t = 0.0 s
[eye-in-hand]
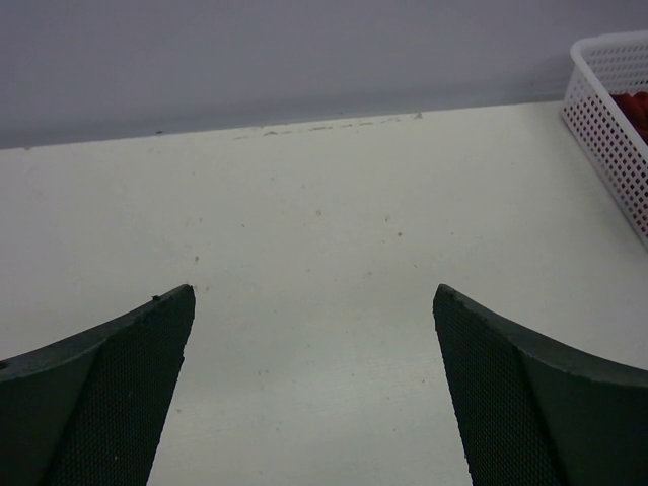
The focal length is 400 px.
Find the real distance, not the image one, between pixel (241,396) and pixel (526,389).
378 millimetres
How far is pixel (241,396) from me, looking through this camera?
411 millimetres
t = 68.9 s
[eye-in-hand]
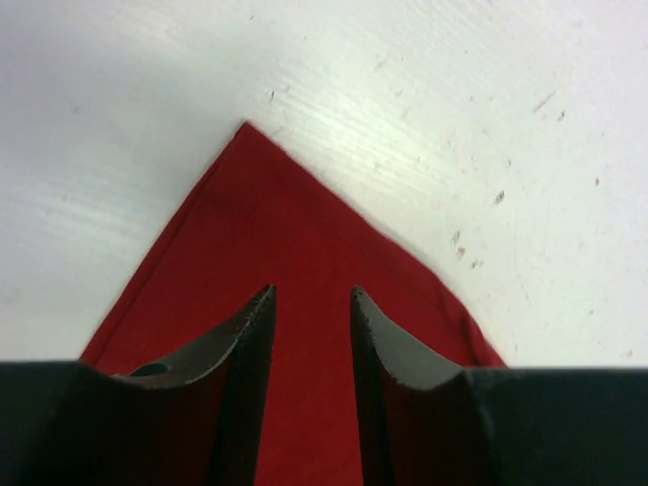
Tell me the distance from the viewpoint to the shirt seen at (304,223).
194 millimetres
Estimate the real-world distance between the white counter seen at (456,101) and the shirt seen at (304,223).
96 millimetres
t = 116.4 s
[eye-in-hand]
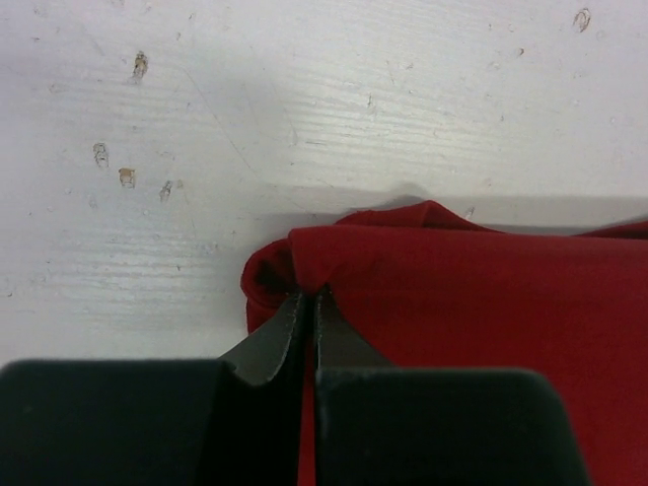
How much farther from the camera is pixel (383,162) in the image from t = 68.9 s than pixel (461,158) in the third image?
39 millimetres
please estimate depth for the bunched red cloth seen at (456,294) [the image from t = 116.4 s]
154 millimetres
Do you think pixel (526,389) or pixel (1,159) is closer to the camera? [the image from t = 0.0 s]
pixel (526,389)
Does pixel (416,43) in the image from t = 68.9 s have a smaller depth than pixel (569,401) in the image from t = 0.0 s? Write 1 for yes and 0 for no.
0
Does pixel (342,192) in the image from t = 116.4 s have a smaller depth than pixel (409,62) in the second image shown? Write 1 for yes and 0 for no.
1
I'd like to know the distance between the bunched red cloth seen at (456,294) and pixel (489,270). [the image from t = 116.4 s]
16 millimetres
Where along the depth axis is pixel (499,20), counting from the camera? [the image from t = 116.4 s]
144 millimetres
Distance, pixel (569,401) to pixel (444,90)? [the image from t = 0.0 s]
629 millimetres
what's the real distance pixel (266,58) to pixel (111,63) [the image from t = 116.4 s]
51 millimetres
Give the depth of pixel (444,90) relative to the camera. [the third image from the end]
616 millimetres
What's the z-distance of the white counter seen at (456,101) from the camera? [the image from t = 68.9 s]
194 millimetres
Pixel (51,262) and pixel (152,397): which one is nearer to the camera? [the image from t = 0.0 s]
pixel (152,397)
